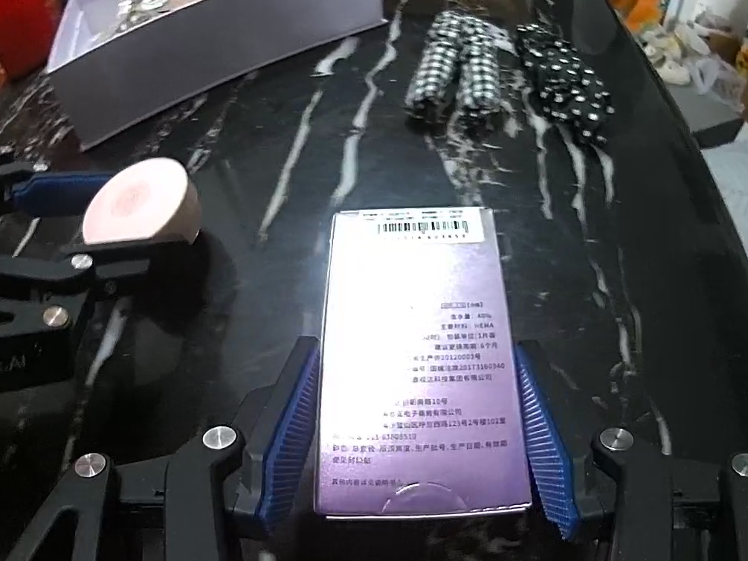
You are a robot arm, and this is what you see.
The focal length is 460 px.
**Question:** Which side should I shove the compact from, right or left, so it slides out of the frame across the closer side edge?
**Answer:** right

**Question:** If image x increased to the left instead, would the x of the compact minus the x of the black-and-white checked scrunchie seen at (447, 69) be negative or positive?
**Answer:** positive

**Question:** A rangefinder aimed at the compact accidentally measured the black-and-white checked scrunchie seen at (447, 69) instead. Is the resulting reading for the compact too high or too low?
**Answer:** too high

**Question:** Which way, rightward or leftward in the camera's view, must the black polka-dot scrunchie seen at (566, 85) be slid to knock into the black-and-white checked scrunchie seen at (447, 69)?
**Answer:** leftward

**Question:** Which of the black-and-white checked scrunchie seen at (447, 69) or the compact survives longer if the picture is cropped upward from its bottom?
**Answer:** the black-and-white checked scrunchie

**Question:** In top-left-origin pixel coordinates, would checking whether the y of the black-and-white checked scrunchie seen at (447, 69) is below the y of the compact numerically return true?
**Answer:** yes

